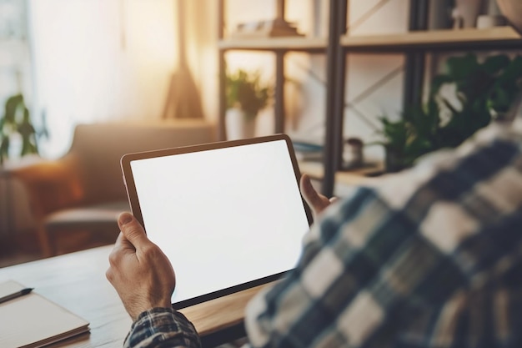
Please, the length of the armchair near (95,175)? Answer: 88.0 centimetres
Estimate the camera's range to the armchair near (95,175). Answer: 373.0 centimetres
